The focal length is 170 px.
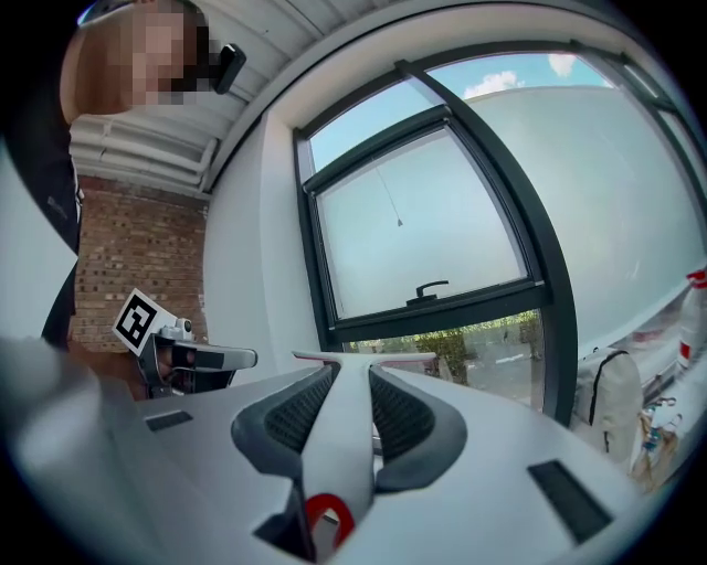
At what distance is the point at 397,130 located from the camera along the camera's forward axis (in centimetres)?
58.9

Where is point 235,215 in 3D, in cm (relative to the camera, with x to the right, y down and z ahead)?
(-66.7, -38.4, 80.2)

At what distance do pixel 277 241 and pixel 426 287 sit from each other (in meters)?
0.663

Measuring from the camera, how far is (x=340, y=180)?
0.794 metres

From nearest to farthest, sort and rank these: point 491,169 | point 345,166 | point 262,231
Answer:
point 491,169
point 262,231
point 345,166

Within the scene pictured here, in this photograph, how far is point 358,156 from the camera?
70.1 centimetres

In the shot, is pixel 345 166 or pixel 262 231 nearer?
pixel 262 231

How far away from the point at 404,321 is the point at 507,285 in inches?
15.09

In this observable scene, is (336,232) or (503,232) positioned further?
(336,232)

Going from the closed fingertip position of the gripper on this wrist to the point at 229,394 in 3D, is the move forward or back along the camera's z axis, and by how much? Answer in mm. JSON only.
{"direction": "back", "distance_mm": 49}

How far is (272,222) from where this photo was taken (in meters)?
0.700

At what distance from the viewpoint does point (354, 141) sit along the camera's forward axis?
840 mm

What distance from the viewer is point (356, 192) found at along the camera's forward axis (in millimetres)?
817

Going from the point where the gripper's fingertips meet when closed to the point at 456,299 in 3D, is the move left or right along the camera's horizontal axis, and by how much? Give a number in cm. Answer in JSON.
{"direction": "right", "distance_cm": 36.6}

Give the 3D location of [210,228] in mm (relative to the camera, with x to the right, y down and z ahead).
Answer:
(-1206, -457, 1125)

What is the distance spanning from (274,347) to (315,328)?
23.4 cm

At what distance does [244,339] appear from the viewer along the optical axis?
66.3 centimetres

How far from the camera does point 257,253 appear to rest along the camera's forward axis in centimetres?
62.1

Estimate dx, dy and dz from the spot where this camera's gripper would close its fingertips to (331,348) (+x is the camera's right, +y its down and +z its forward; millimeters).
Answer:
(-90, 260, 651)

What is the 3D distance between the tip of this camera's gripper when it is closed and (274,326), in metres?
0.567

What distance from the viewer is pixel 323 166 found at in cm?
96.3

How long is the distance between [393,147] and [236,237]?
90.1 centimetres

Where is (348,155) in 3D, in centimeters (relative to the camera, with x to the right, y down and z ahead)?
(-1.9, -64.8, 72.2)

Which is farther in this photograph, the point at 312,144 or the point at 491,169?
the point at 312,144

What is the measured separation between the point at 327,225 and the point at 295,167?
1.578 feet

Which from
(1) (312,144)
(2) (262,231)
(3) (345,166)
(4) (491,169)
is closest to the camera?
(4) (491,169)

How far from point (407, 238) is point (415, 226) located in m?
0.064
